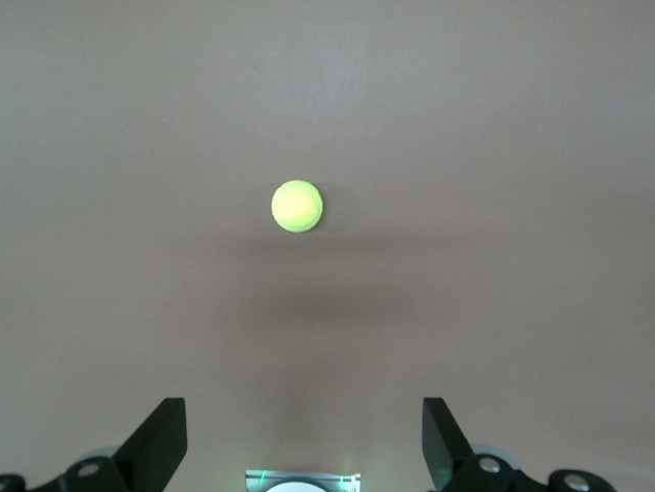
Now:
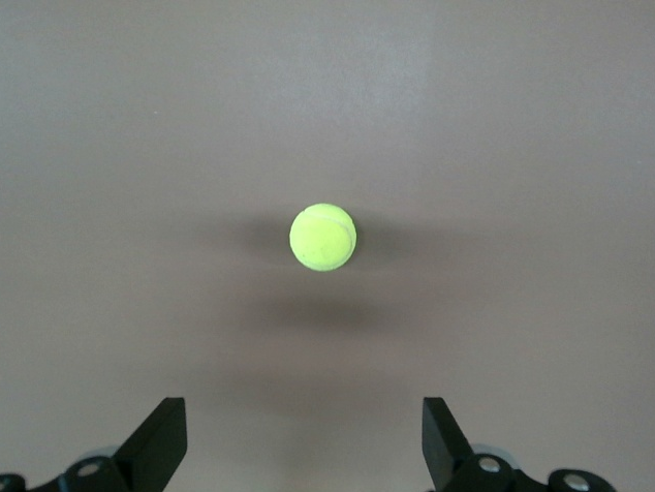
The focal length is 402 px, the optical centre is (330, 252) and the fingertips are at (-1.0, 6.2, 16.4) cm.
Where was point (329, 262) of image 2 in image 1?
[301, 223]
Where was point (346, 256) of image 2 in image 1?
[315, 219]
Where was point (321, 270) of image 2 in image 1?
[296, 231]
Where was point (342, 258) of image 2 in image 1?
[312, 221]
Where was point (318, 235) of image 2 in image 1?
[292, 203]
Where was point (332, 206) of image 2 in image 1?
[302, 181]
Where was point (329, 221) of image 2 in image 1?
[300, 192]
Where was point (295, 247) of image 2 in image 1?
[276, 214]
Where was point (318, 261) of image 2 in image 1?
[293, 223]
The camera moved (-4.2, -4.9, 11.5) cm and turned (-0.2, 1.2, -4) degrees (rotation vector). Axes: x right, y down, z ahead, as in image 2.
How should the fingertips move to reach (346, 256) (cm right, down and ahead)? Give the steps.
Match in image 1: (315, 219)
Lens distortion: small
Corrected for the turn = (315, 219) rotated by (0.2, -1.2, 4) degrees = (309, 216)
Parallax in y = 216 - 256 = -40 px
Pixels from centre = 216 - 252 = -36 px
Depth = (focal length · move down - pixels from centre · move ahead) / parallax = (402 · (-4.9) - (-36) · 11.5) / (-40) = (-1969.8 - (-414)) / (-40) = -1555.8 / (-40) = 38.9 cm
Right of the camera = (x - centre x) · depth / focal length = (346 - 330) · 38.9 / 402 = 1.5 cm
Down from the camera = (y - centre y) · depth / focal length = (256 - 252) · 38.9 / 402 = 0.4 cm
From the fingertips = (right, down, depth) - fingertips = (1.5, 0.4, 38.9) - (-1.0, 6.2, 16.4) = (2.5, -5.8, 22.5) cm
Is that point where the fingertips would close? no
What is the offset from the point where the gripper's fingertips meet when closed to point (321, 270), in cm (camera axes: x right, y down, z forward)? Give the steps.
Match in image 1: (296, 231)
Lens distortion: small
Corrected for the turn = (296, 231) rotated by (0.2, -1.2, 4) degrees = (289, 227)
Parallax in y = 227 - 270 = -43 px
Pixels from centre = 227 - 252 = -25 px
Depth = (focal length · move down - pixels from centre · move ahead) / parallax = (402 · (-4.9) - (-25) · 11.5) / (-43) = (-1969.8 - (-287.5)) / (-43) = -1682.3 / (-43) = 39.1 cm
Right of the camera = (x - centre x) · depth / focal length = (321 - 330) · 39.1 / 402 = -0.9 cm
Down from the camera = (y - centre y) · depth / focal length = (270 - 252) · 39.1 / 402 = 1.8 cm
From the fingertips = (right, down, depth) - fingertips = (-0.9, 1.8, 39.1) - (-1.0, 6.2, 16.4) = (0.1, -4.4, 22.7) cm
Is that point where the fingertips would close? no
